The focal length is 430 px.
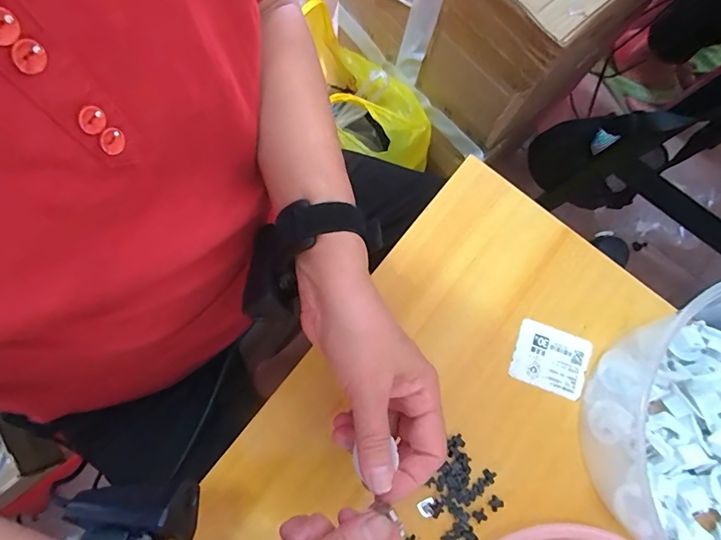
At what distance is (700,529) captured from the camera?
12.65 inches

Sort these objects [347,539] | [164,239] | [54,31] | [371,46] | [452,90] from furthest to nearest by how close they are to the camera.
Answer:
[371,46]
[452,90]
[164,239]
[347,539]
[54,31]

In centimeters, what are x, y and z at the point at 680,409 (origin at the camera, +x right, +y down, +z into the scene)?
(23.9, 10.5, 33.3)

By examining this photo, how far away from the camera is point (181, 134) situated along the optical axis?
240mm

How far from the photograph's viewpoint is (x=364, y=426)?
23.7cm

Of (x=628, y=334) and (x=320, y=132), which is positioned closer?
(x=320, y=132)

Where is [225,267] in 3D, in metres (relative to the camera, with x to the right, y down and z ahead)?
(-0.102, -0.002, 0.323)

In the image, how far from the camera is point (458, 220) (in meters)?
0.370

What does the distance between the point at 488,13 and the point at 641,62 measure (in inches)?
24.10

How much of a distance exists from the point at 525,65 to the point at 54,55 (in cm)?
46.6

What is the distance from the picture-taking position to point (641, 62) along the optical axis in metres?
0.898

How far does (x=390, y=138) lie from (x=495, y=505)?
0.480 metres

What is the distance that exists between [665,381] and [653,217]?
0.639m

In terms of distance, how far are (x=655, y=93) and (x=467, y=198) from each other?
31.32 inches

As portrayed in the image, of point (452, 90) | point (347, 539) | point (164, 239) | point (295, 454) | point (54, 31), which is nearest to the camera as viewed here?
point (54, 31)

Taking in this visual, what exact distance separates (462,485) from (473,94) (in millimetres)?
486

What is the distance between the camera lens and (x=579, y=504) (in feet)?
1.082

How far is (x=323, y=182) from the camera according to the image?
27.4 centimetres

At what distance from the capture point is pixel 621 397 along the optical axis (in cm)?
34.1

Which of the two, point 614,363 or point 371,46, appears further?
point 371,46

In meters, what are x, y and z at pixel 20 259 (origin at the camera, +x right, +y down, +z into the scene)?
(-0.160, -0.005, 0.198)

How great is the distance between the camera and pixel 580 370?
0.353 meters

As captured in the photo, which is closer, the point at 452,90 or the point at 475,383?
the point at 475,383
